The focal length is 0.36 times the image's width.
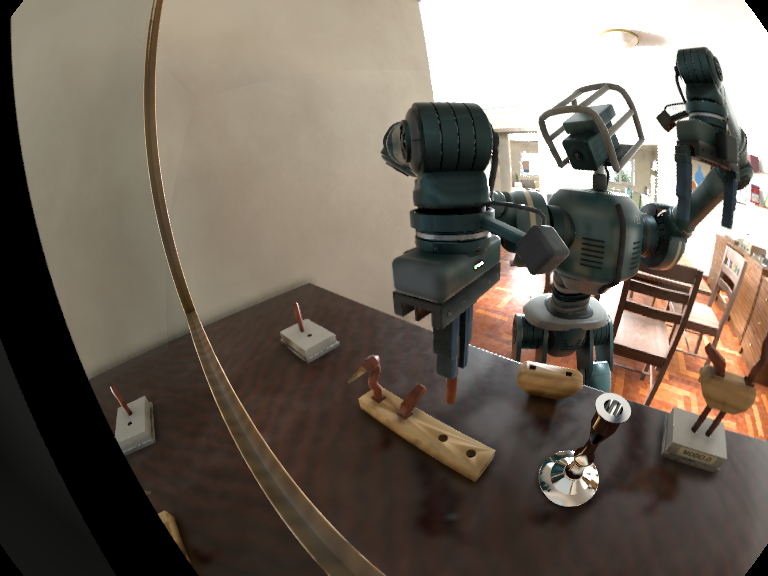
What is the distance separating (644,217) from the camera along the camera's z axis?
45.2 centimetres

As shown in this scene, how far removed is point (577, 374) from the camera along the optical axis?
35.6 cm

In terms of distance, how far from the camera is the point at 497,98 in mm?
3412

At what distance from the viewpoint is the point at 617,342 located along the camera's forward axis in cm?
107.9

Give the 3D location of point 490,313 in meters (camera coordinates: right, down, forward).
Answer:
(0.985, 0.236, 2.437)

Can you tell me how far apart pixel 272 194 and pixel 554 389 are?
92.2 centimetres

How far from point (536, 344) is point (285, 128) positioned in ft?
3.570

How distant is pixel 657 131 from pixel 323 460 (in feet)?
16.965

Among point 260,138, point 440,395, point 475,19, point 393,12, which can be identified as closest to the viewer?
point 440,395

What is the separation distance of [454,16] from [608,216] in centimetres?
194.6

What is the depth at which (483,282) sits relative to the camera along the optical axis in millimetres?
233

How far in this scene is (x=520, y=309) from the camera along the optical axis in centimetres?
242.6

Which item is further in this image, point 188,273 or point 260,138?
point 260,138

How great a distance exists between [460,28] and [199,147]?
211.2cm

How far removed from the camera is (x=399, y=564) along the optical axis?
18.9cm

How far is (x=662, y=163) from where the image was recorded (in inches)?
90.90

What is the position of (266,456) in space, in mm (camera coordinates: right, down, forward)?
(-106, 152, 203)

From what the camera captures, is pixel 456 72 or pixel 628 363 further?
pixel 456 72

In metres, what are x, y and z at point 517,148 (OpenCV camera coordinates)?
(5.371, -5.613, 9.331)

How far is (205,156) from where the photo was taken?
0.644 meters

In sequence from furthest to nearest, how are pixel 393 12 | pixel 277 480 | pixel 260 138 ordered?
pixel 393 12
pixel 260 138
pixel 277 480

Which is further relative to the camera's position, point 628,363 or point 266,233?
point 628,363

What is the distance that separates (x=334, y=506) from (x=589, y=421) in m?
0.385
